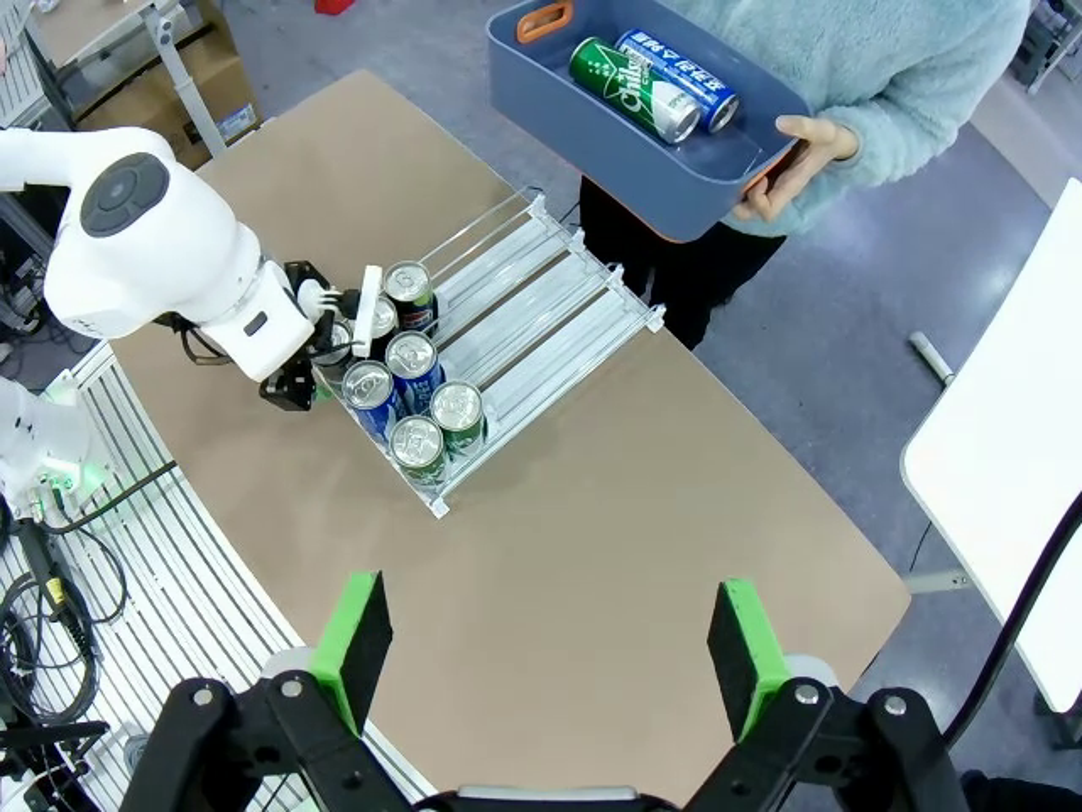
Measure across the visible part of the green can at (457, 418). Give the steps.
Physical size ≈ 4.7 cm
Edges: (436, 423), (484, 412)
Apparent size = √((484 − 436)² + (423 − 412)²) = 49 px
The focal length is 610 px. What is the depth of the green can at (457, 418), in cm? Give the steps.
Distance from the camera = focal length × physical size / apparent size = 610 × 4.7 / 49 = 58.5 cm
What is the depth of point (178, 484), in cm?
80.2
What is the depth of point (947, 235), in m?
2.001
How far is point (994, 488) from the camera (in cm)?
75.5
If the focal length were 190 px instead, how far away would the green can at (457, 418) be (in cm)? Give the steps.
Distance from the camera = focal length × physical size / apparent size = 190 × 4.7 / 49 = 18.2 cm
